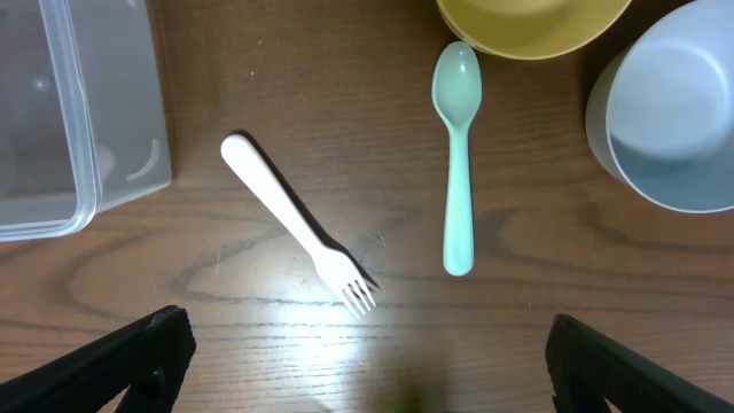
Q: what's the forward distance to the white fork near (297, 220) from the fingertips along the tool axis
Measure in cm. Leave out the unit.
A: 16.9
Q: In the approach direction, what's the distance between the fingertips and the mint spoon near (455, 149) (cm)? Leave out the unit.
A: 17.6
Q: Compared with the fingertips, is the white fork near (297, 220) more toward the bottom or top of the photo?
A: top
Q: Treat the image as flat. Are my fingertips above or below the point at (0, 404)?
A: above
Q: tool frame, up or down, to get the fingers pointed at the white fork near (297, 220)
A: down
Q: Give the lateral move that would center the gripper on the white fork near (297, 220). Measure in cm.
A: 4.9 left
